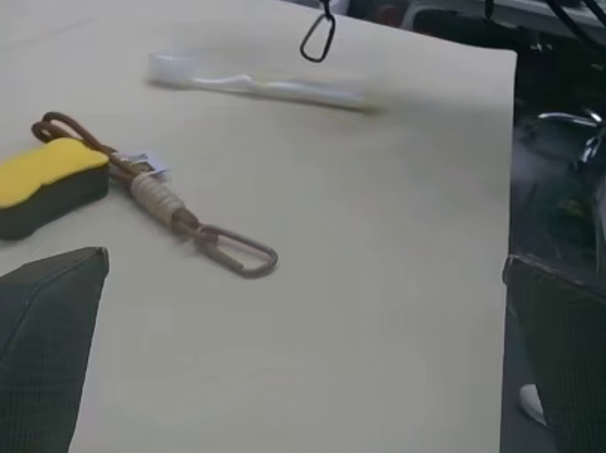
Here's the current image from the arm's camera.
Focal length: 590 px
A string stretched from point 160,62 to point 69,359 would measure 380 millimeters.
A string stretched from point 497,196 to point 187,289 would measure 215 millimeters.
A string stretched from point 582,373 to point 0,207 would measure 225 millimeters.
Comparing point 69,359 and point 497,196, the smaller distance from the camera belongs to point 69,359.
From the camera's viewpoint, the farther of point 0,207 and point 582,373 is point 0,207.
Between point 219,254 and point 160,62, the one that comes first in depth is point 219,254.
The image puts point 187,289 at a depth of 252 millimeters.
